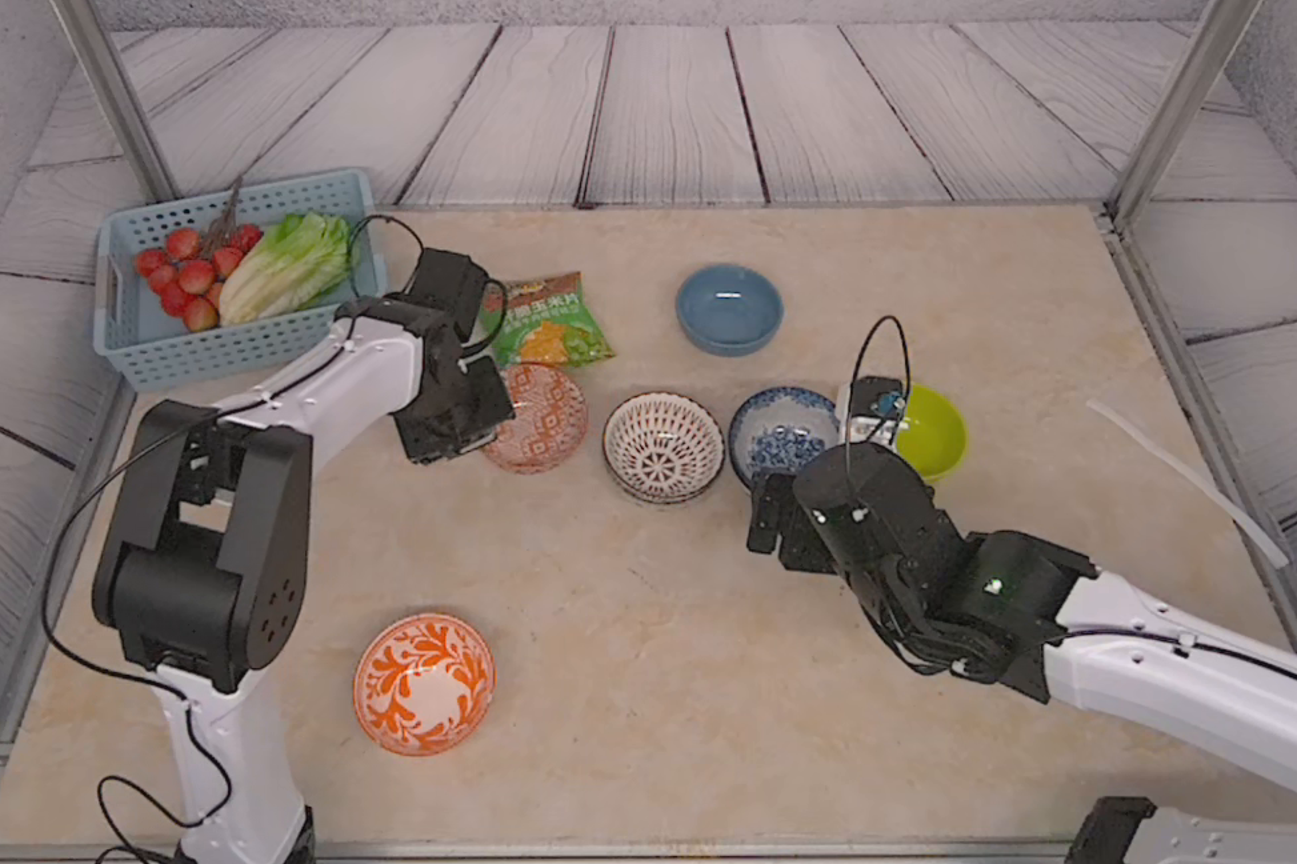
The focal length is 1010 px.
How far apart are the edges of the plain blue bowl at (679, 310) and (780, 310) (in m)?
0.110
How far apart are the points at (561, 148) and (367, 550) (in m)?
0.516
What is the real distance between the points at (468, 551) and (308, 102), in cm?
54.6
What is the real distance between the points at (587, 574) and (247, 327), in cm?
43.2
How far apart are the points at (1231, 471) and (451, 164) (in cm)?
92.4
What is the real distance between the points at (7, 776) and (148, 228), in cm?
56.9
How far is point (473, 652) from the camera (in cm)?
84.3
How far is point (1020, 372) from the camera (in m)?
1.088
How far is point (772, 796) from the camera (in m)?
0.810
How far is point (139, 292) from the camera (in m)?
1.149
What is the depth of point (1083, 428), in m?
1.037
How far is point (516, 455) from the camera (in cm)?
99.7
